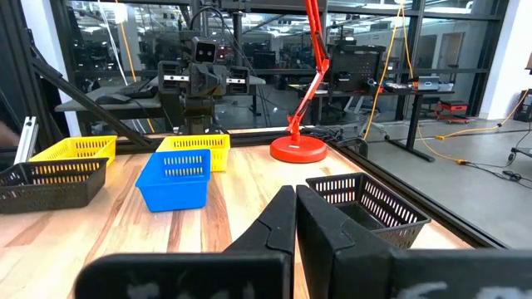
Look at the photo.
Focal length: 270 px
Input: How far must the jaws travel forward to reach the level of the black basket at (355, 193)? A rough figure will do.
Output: 33 cm
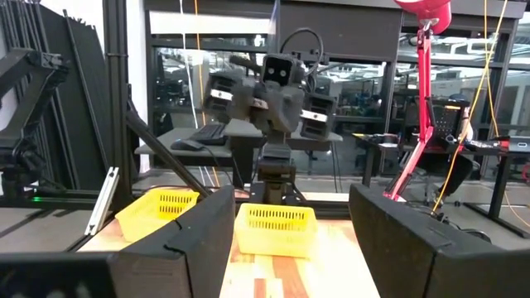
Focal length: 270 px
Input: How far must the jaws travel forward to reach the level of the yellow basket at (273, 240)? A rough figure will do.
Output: 30 cm
